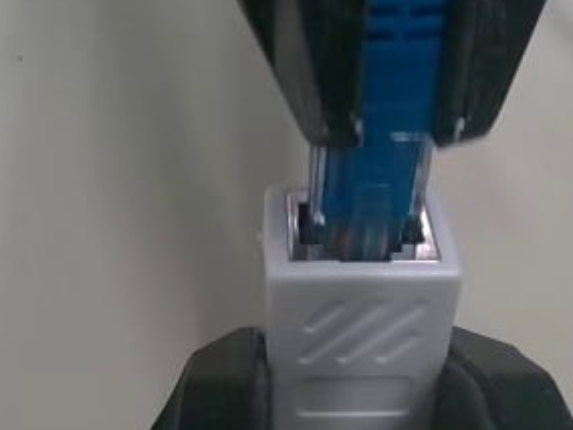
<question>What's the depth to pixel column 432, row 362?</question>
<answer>approximately 83 mm</answer>
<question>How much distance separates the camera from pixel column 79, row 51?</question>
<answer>approximately 166 mm</answer>
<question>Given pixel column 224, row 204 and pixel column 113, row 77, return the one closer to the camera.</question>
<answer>pixel column 224, row 204</answer>
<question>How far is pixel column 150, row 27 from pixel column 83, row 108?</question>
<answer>approximately 32 mm</answer>
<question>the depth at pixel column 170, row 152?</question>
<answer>approximately 144 mm</answer>
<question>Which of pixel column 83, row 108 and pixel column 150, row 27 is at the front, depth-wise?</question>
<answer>pixel column 83, row 108</answer>
